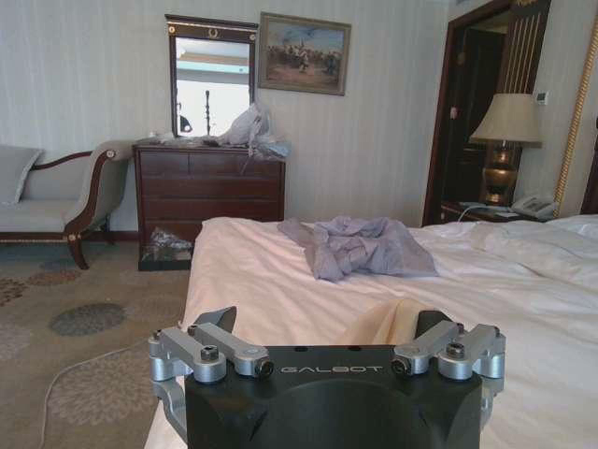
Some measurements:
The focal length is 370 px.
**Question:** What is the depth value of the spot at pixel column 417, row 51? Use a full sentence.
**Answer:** The distance between the camera and the spot at pixel column 417, row 51 comes out to 3.44 m.

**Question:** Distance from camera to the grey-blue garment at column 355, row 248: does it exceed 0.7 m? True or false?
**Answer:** true

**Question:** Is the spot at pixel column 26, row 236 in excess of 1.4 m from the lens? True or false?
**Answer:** true

